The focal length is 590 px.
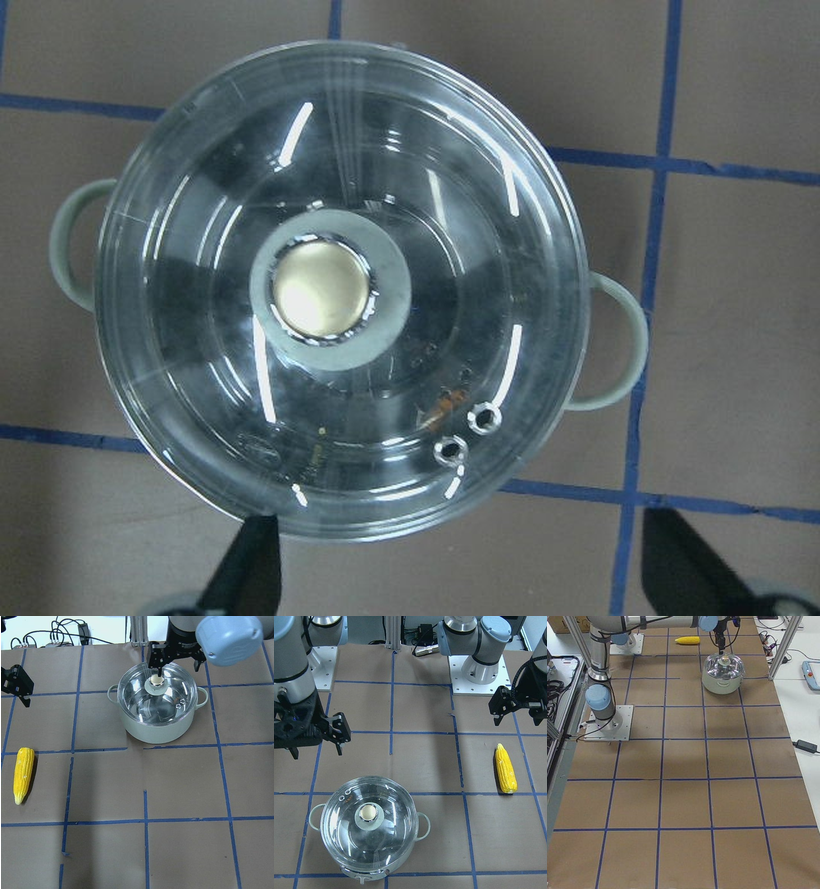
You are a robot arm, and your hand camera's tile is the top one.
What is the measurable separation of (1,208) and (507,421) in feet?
1.298

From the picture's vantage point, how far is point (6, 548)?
0.430 m

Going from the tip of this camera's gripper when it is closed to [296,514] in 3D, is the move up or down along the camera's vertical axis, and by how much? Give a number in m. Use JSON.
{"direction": "down", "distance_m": 0.044}

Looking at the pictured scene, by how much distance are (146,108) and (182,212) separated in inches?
6.40

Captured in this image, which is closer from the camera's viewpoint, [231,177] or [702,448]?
[231,177]

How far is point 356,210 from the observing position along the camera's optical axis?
0.360 m

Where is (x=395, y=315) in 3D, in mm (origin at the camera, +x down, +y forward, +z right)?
(5, 253, -10)

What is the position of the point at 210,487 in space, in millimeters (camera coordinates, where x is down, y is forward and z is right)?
(92, 299, -105)

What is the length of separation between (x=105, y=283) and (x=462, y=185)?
192 mm

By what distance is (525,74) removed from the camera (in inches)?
16.63

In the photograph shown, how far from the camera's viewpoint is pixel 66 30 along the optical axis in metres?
0.428

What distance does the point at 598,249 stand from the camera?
1.385 feet

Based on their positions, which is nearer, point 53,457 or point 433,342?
point 433,342

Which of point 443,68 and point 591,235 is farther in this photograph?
point 591,235

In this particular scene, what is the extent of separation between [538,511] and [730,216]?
0.823 feet

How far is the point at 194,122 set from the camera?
0.293 metres

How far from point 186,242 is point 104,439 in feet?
0.647

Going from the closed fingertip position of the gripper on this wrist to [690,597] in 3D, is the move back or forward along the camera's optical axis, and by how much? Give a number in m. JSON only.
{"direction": "back", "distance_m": 0.040}

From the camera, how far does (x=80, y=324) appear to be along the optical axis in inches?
16.93

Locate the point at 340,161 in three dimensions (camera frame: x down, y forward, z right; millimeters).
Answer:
(-83, 344, -45)

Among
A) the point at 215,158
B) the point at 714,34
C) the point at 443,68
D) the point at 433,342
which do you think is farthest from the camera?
the point at 714,34

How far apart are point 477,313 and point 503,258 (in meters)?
0.037

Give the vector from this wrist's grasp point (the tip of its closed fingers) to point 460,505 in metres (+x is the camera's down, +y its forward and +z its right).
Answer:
(0.038, 0.131, 0.010)

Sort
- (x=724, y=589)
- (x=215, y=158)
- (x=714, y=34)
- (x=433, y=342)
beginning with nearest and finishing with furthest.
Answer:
1. (x=724, y=589)
2. (x=215, y=158)
3. (x=433, y=342)
4. (x=714, y=34)

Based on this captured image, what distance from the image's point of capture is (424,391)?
34.3 cm

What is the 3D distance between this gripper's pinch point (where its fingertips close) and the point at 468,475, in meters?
0.139

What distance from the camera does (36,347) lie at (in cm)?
43.0
